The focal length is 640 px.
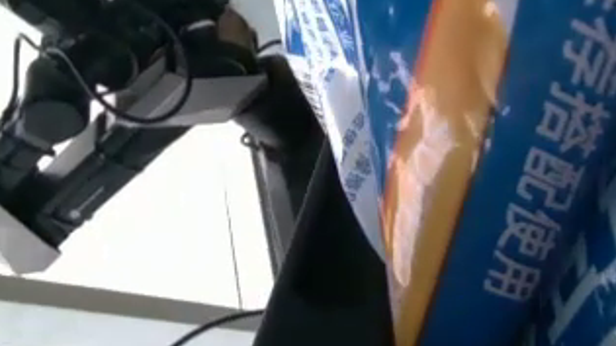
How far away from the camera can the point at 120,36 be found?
20.09 inches

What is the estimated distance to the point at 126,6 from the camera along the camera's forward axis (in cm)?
51.2

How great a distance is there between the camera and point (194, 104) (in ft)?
1.776

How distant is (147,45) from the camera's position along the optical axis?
1.702ft

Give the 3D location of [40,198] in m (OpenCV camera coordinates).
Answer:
(-0.229, 0.021, 0.576)

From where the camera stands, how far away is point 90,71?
50.9 cm

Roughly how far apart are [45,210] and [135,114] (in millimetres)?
128

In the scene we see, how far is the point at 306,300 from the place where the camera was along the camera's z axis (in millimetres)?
79

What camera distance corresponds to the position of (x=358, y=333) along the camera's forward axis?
0.076m

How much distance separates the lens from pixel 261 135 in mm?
600

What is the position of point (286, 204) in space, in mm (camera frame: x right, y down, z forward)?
(-17, 28, 579)

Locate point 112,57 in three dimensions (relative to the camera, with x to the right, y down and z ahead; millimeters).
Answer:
(-151, -91, 512)

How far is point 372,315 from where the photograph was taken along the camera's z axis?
0.255 ft
